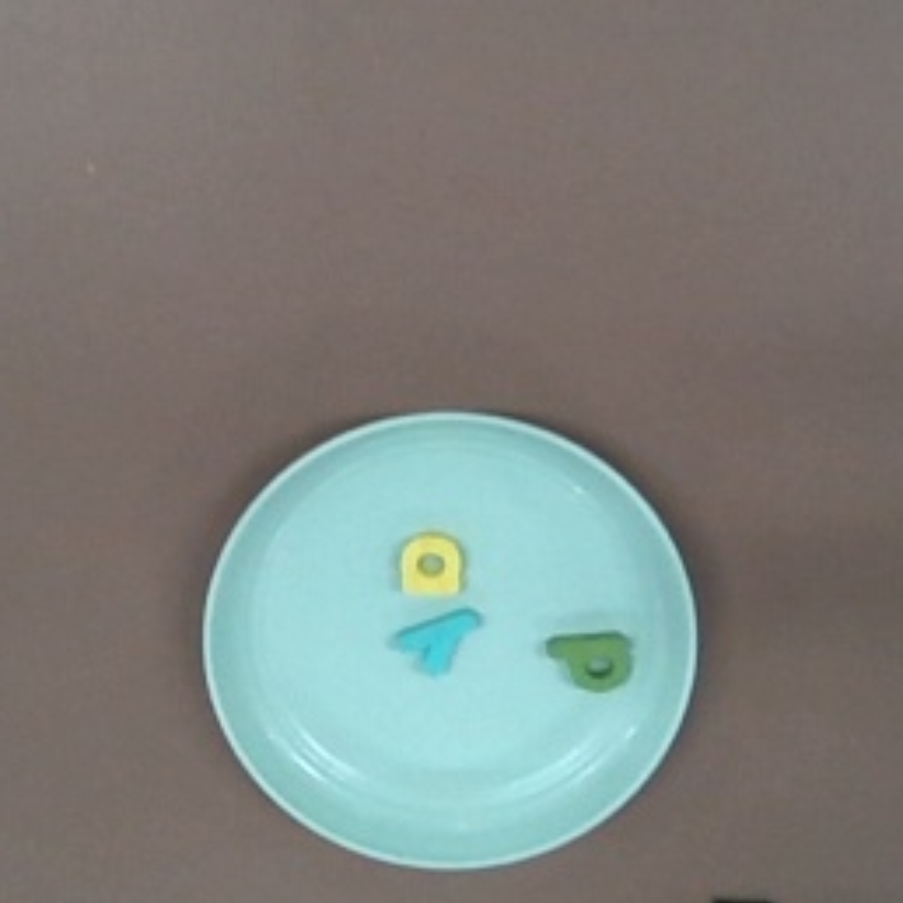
Q1. The blue plate seen at (453, 621) less wide than 400 millimetres?
A1. yep

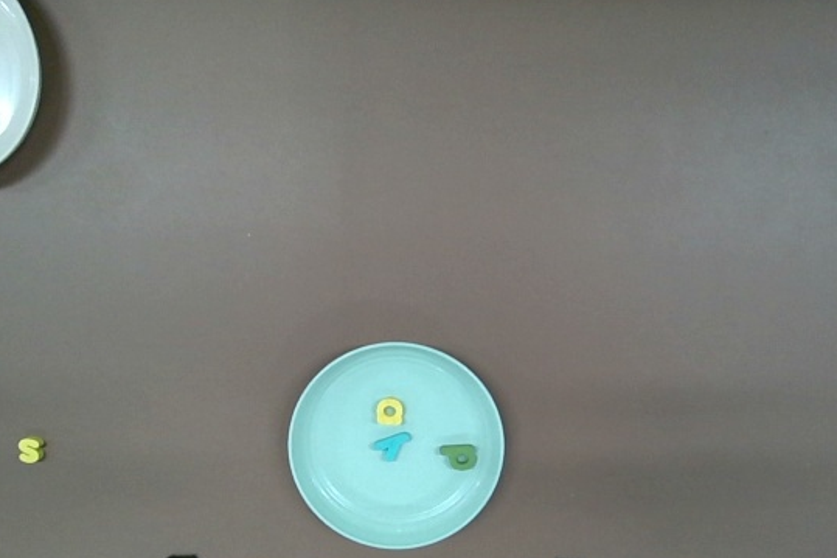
Q2. The green plate seen at (395, 445) less wide than 100 millimetres?
A2. nope

